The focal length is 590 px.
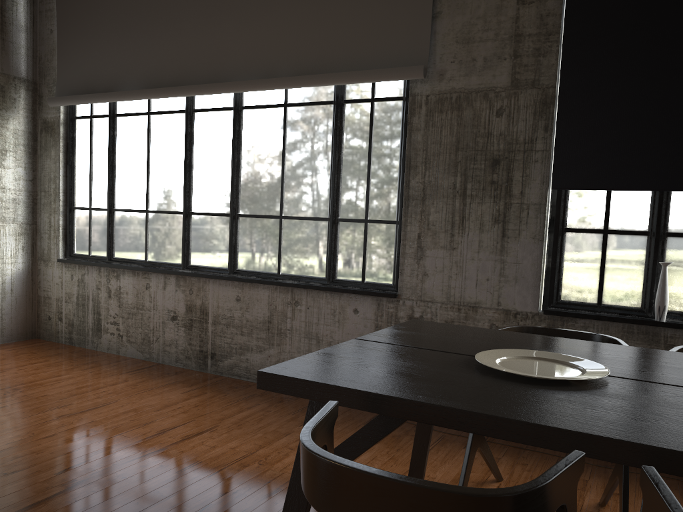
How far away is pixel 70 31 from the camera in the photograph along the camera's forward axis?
658cm

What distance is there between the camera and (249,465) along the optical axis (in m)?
3.76

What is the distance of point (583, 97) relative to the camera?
4232 millimetres

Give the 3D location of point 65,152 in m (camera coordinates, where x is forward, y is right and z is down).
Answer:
(6.88, -3.21, -1.43)

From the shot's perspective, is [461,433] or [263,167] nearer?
[461,433]

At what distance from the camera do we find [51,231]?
22.8 feet

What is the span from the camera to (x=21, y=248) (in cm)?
691

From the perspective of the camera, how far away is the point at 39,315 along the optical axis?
714 cm

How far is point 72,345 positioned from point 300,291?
3.21 metres

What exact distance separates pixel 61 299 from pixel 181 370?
79.8 inches

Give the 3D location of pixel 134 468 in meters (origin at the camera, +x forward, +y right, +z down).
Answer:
(3.64, -1.27, 1.19)

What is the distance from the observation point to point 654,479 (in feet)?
4.59

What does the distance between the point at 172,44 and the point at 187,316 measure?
2736 millimetres

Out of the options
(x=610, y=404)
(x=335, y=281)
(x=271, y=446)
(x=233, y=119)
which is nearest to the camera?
(x=610, y=404)

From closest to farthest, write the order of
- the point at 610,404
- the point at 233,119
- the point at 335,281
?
the point at 610,404, the point at 335,281, the point at 233,119

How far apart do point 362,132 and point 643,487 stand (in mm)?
4131

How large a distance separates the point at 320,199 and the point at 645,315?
280cm

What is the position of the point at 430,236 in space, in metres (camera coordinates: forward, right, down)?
(4.80, 0.72, -0.31)

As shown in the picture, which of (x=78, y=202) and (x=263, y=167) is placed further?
(x=78, y=202)

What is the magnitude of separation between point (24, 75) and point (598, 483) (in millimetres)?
7068

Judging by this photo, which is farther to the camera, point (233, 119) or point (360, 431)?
point (233, 119)

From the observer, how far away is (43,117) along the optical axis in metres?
6.92

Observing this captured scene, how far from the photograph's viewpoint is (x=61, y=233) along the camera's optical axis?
272 inches
